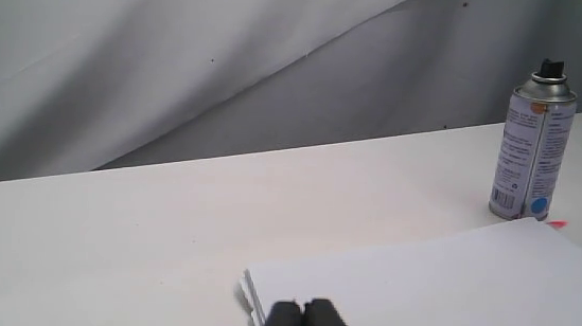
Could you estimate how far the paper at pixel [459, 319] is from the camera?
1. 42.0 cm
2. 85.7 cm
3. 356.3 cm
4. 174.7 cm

1.

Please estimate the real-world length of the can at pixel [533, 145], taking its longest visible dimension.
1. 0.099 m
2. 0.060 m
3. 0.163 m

3.

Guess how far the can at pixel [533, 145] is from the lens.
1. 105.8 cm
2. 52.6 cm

2.

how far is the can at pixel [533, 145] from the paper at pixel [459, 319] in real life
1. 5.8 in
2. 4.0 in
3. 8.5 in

3.

